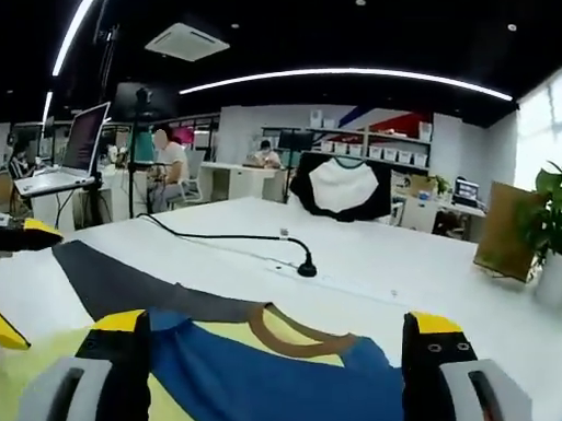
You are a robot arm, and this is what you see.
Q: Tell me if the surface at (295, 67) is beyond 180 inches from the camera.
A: No.
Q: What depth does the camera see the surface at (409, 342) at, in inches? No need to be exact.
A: Close to 3 inches.
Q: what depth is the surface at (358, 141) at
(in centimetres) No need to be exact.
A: It's about 475 centimetres away.
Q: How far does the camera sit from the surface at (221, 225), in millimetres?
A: Depth: 648 millimetres.
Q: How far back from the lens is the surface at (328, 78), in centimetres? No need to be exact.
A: About 433 centimetres.
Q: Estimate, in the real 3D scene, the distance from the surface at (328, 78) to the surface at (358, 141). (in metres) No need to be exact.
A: Roughly 1.56 metres.
